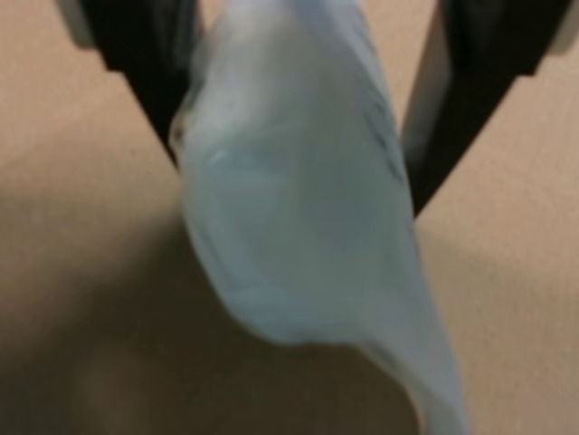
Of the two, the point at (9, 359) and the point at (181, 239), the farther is the point at (181, 239).
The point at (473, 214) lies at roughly 14.1 centimetres from the camera.
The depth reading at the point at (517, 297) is 12.5 centimetres.
